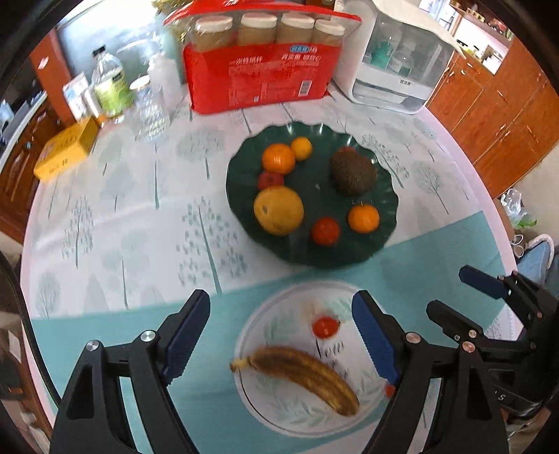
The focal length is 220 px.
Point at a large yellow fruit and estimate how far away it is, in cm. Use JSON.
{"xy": [278, 207], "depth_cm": 22.4}
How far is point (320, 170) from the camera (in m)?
0.304
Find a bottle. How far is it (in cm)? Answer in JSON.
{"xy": [161, 70], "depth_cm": 27.0}
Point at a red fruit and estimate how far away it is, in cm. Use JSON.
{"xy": [266, 178], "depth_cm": 26.1}
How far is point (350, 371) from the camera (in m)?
0.210
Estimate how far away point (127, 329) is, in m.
0.199
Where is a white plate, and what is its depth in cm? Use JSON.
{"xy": [280, 404], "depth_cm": 18.9}
